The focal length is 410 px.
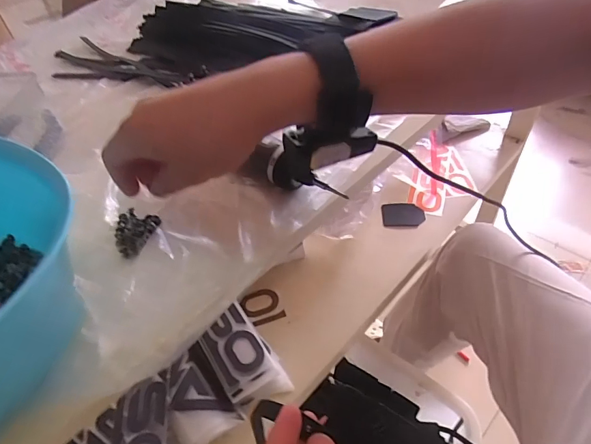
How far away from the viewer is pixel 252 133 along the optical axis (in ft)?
0.908

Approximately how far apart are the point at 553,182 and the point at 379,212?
1.766 meters

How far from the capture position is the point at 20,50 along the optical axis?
566 millimetres

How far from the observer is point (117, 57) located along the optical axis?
0.569 m

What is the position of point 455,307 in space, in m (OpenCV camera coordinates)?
(0.236, 0.126, 0.604)

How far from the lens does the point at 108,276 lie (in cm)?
30.3

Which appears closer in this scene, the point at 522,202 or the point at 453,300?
the point at 453,300

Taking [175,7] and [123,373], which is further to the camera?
[175,7]

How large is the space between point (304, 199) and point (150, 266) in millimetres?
135

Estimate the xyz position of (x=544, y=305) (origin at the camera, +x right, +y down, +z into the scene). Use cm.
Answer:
(30.6, 10.2, 50.2)

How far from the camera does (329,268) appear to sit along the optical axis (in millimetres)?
740

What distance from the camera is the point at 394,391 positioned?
32.61 inches

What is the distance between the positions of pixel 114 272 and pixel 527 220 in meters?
2.515

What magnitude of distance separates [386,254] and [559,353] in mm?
361

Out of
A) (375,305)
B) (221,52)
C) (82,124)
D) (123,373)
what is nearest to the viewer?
(123,373)

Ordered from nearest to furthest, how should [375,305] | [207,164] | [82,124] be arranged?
[207,164], [82,124], [375,305]

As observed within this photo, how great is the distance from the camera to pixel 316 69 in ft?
0.843

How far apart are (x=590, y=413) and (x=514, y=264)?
0.203 m

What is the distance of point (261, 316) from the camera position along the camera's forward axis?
0.688m

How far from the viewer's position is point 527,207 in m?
2.295

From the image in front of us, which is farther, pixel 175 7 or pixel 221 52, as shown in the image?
pixel 175 7

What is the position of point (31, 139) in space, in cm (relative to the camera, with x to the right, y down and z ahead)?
(-24.5, -7.6, 38.1)

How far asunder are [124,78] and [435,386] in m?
0.711
